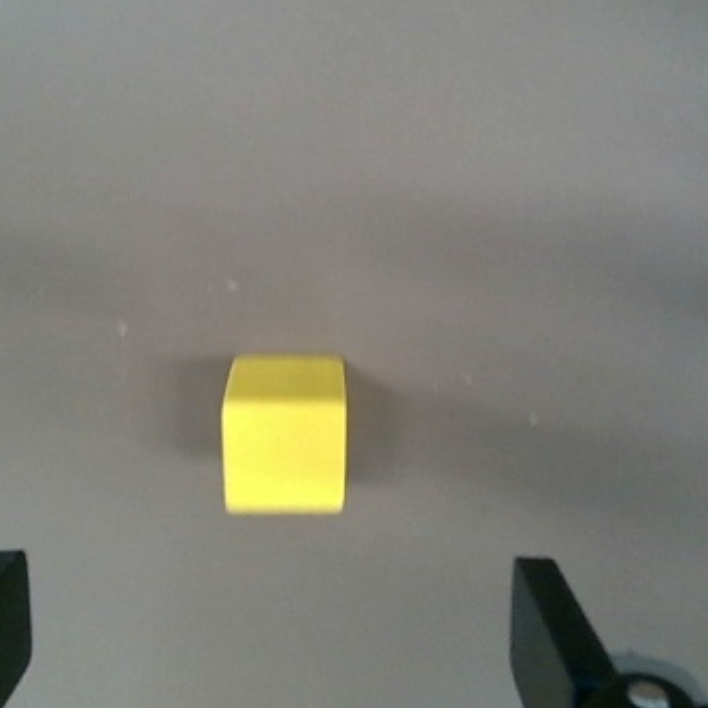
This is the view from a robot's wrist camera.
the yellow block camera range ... 0.329 meters
